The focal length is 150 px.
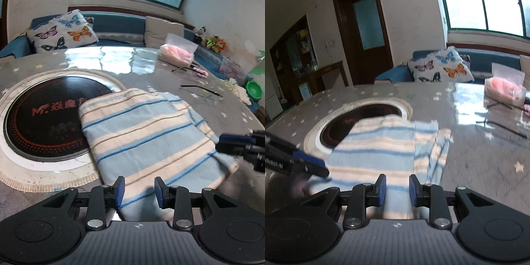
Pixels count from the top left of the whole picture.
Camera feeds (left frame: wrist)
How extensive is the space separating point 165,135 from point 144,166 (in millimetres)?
59

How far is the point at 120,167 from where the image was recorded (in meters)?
0.178

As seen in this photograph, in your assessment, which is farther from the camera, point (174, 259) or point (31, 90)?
point (31, 90)

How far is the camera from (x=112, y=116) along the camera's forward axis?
0.738 ft

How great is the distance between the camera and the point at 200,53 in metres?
1.919

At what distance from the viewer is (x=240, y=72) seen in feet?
4.634

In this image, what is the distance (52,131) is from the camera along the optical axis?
0.716ft

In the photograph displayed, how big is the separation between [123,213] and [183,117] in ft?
0.596

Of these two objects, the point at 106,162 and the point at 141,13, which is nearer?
the point at 106,162

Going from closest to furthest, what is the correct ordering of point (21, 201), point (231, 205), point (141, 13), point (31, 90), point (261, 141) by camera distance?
point (231, 205) < point (21, 201) < point (261, 141) < point (31, 90) < point (141, 13)

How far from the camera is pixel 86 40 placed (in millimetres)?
1217

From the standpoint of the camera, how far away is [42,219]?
54mm

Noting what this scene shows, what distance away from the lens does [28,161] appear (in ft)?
0.577

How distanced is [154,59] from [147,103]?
0.347 metres

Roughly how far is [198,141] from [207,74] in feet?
1.412

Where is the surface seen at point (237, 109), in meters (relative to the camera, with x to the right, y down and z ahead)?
(0.346, -0.083, 0.410)

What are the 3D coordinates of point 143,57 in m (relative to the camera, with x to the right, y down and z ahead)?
(0.034, -0.267, 0.491)
